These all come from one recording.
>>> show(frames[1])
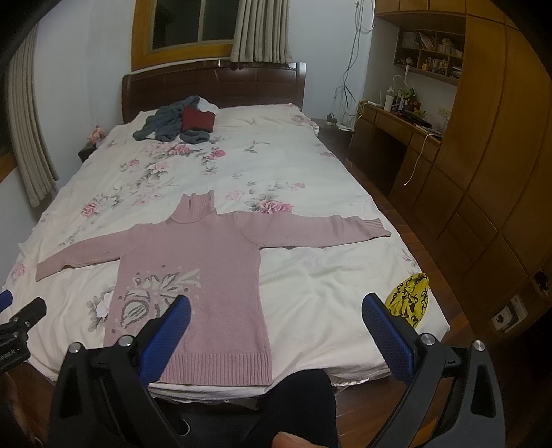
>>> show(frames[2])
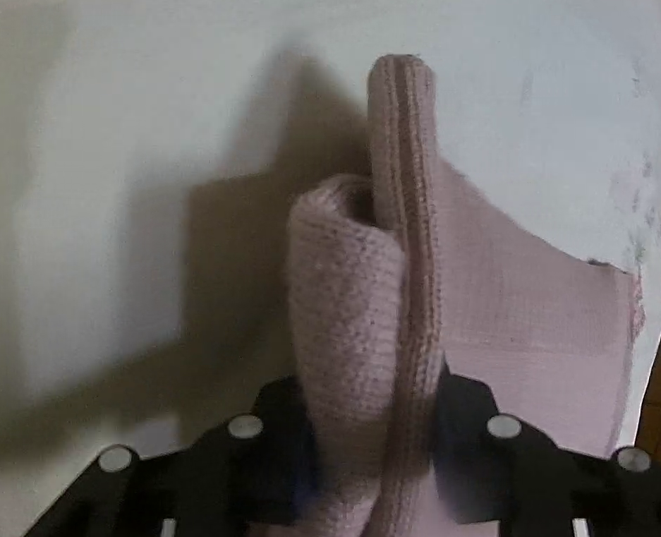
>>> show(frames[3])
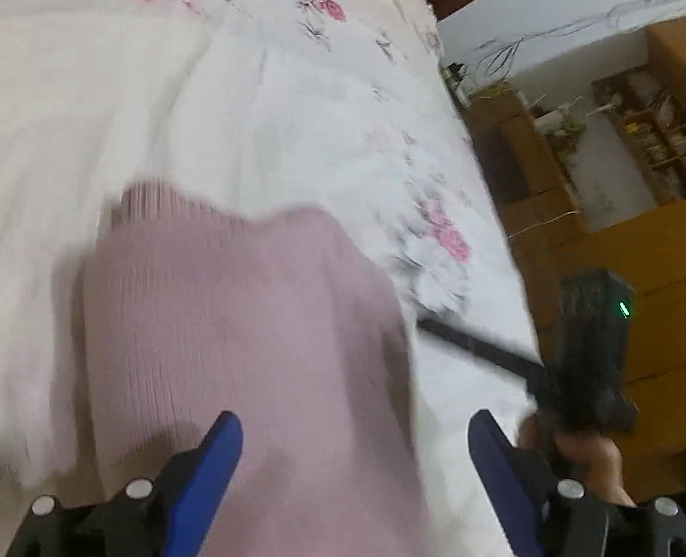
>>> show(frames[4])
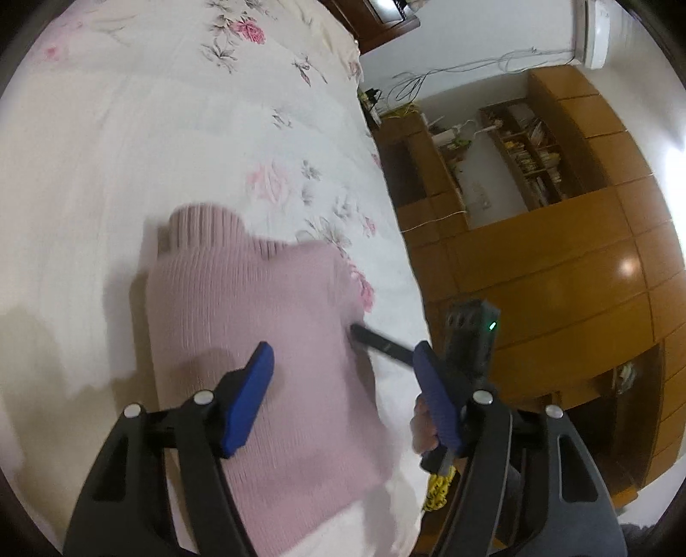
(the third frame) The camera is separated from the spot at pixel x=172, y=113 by 0.26 meters.
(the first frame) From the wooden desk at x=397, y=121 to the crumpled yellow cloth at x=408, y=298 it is 1.80 meters.
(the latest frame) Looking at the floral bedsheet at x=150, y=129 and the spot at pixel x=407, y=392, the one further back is the spot at pixel x=407, y=392.
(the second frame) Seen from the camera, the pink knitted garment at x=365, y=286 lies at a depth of 0.09 meters.
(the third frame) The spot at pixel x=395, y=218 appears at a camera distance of 0.46 meters.
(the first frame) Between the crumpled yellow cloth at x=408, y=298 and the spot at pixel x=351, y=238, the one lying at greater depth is the spot at pixel x=351, y=238.
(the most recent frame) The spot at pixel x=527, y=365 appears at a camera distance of 1.22 meters.
